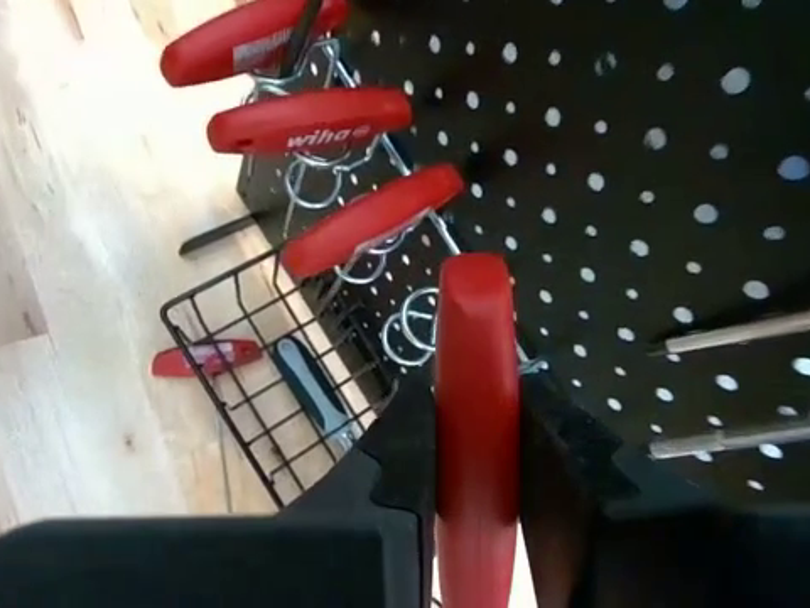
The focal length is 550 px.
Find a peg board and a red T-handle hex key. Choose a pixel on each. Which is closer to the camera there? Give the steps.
Peg board: at (672, 142), depth ≈ 15.0 cm
Red T-handle hex key: at (334, 117), depth ≈ 19.4 cm
Compare the depths: 15.0 < 19.4
Answer: peg board
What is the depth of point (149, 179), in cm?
43.2
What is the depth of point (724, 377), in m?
0.173
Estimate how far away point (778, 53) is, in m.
0.121
